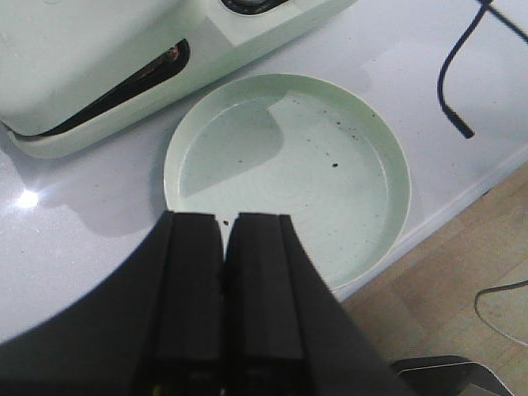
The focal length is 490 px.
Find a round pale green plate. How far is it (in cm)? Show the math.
Location: (291, 145)
Edge pixels: (183, 118), (404, 218)
Apparent span = √((404 − 183)² + (218 − 118)²) = 243 px
True span ≈ 18.3 cm
Depth = focal length × true span ÷ apparent span = 490 × 18.3 ÷ 243 = 36.9 cm
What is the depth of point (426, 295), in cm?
111.5
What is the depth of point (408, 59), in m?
0.450
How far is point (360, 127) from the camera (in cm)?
40.4
